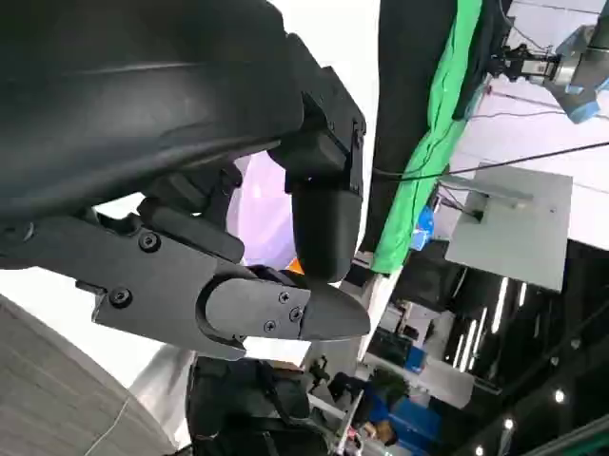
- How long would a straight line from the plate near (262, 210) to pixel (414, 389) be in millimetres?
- 4824 mm.
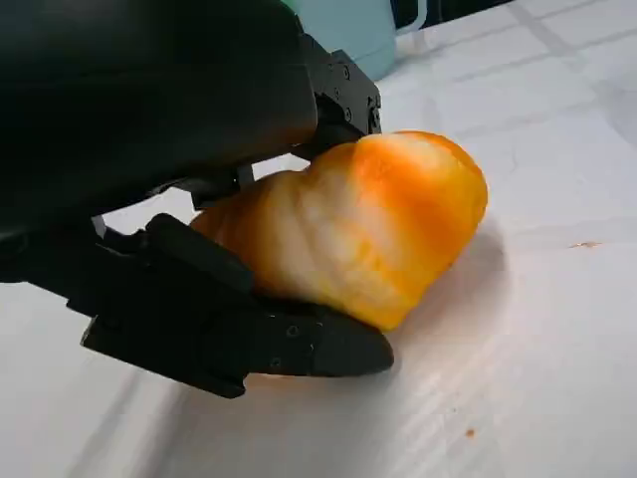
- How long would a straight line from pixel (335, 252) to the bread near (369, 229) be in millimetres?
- 11 mm.
